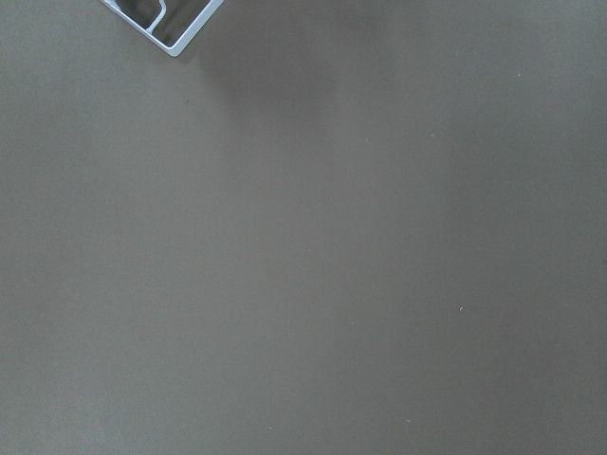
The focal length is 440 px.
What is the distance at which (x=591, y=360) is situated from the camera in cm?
36.2

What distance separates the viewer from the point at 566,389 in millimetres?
361

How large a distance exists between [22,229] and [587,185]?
47.5cm

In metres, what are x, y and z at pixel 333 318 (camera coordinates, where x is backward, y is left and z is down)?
(-0.364, -0.024, 0.073)

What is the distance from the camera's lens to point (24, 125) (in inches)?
14.65

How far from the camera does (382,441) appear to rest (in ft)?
1.179

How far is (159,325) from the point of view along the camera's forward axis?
14.32 inches

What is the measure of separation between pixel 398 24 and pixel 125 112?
0.244 m

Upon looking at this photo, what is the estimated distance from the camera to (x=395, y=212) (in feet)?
1.209

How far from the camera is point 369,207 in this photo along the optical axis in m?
0.369

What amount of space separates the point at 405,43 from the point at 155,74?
0.215 m

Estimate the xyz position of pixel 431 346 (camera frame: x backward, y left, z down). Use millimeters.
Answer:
(-363, -105, 96)

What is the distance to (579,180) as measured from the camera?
1.213ft

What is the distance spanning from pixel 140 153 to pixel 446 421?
1.104ft

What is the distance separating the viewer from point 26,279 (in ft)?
1.199

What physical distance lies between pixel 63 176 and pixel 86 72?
3.59 inches

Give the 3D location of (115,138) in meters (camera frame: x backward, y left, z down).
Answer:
(-0.372, 0.159, -0.077)

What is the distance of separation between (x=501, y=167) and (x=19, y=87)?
414mm
